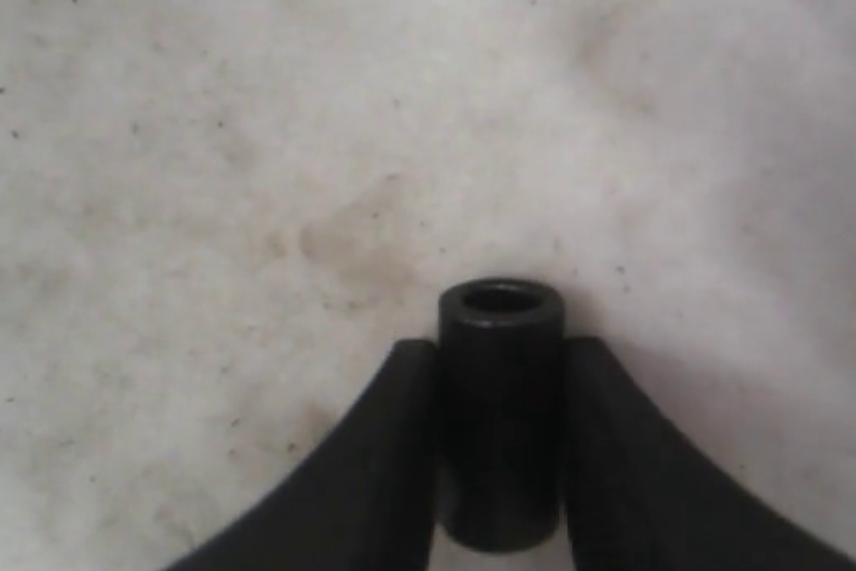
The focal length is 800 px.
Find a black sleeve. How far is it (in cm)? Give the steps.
Pixel: (502, 441)
Edge pixels: (501, 279), (501, 552)
Span in pixels = 552 − 279 = 273 px
Physical span ≈ 3.6 cm
Distance from the camera = focal length × physical span / span in pixels = 800 × 3.6 / 273 = 10.5 cm
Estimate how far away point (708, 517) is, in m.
0.07
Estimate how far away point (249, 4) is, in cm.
12.3
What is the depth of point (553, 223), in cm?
11.9
